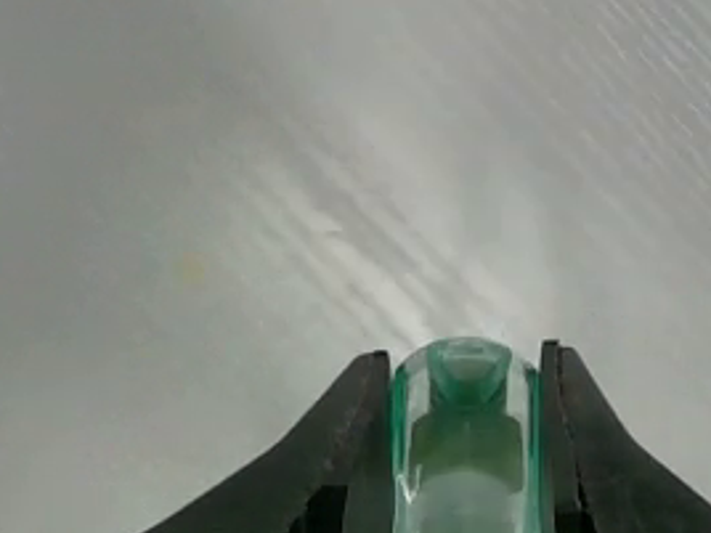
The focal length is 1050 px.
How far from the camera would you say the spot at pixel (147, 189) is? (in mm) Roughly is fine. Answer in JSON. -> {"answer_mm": 210}
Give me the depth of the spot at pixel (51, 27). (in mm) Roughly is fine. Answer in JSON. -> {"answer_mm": 200}
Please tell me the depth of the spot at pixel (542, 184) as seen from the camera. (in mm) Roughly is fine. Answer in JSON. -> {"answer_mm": 198}
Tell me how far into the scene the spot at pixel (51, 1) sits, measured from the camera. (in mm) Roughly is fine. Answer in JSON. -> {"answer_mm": 198}
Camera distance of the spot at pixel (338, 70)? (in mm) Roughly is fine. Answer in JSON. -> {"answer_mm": 195}
